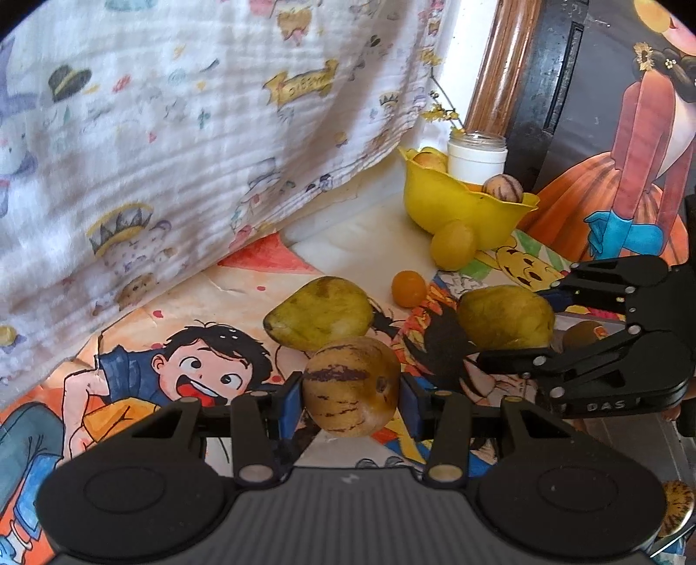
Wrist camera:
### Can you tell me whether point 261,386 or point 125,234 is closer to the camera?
Point 125,234.

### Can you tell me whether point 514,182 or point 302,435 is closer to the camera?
Point 302,435.

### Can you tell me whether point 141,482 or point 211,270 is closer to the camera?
Point 141,482.

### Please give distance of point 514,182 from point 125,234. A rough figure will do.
390 mm.

